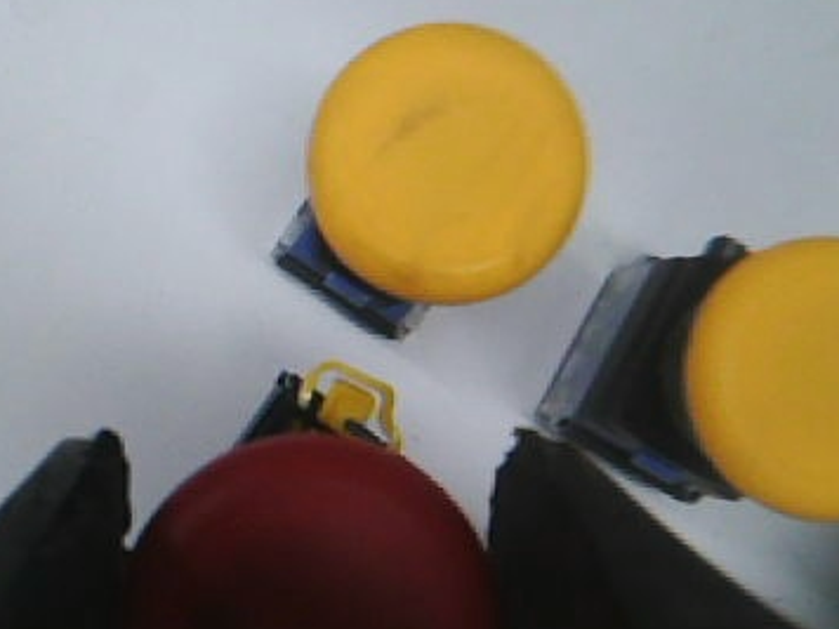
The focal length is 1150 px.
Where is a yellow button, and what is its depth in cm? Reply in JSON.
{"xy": [448, 151], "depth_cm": 15.6}
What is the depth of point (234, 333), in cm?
22.6
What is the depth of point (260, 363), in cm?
22.6
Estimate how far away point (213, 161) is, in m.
0.229
